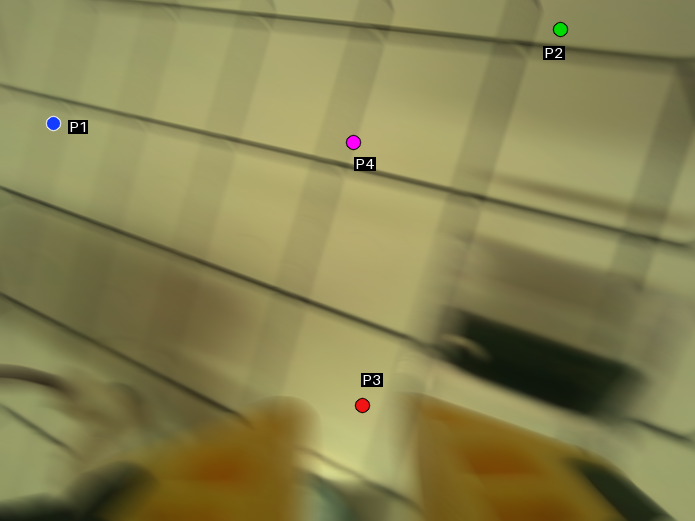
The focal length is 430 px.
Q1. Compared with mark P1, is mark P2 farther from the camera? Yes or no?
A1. no

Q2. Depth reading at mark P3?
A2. 29.1 centimetres

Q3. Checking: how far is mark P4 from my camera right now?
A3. 30.5 centimetres

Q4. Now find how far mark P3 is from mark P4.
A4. 18.3 centimetres

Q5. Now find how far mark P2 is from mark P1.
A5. 44.6 centimetres

